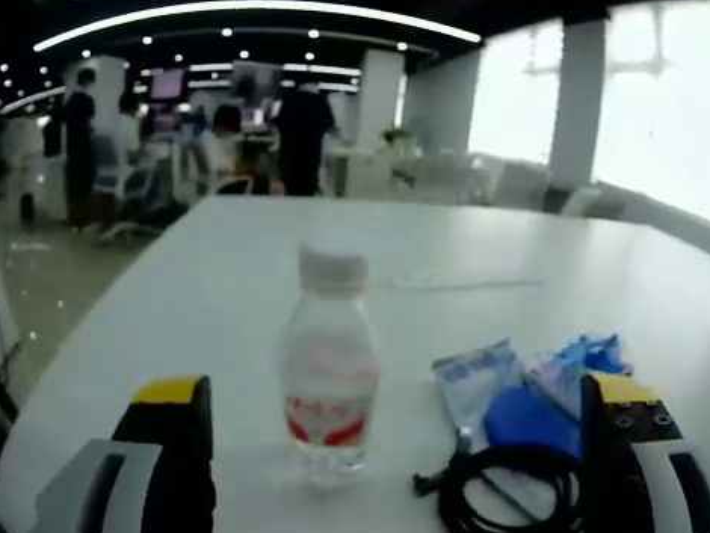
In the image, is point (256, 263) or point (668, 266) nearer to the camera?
point (256, 263)

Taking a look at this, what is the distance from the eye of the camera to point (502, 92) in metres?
3.460

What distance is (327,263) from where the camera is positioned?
13.1 centimetres

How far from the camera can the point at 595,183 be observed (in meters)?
2.202

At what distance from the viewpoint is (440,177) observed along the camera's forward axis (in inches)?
94.50

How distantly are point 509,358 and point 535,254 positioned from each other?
0.485m

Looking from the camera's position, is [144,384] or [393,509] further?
[144,384]

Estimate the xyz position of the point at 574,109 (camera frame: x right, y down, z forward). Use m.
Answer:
(2.113, -1.521, 2.301)

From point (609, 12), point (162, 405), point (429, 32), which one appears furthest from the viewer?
point (429, 32)

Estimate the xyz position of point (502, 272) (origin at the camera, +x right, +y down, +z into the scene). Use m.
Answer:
(0.285, 0.015, 0.577)

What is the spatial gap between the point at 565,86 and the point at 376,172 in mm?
2207

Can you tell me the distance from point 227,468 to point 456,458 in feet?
0.561

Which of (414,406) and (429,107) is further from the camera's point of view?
(429,107)

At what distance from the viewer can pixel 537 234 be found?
0.870 metres

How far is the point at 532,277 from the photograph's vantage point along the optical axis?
1.835 ft

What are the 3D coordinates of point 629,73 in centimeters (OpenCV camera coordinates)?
(228.2, -162.3, 157.2)

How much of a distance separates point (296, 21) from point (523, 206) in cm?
432.1

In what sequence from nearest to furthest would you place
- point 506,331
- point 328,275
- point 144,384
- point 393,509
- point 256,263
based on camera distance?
point 328,275, point 393,509, point 144,384, point 506,331, point 256,263

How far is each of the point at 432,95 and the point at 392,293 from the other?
6.018m

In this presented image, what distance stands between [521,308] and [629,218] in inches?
96.74

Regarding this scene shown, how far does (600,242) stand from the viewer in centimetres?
87.2

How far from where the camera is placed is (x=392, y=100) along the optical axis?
5278 millimetres

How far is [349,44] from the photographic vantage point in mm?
4814
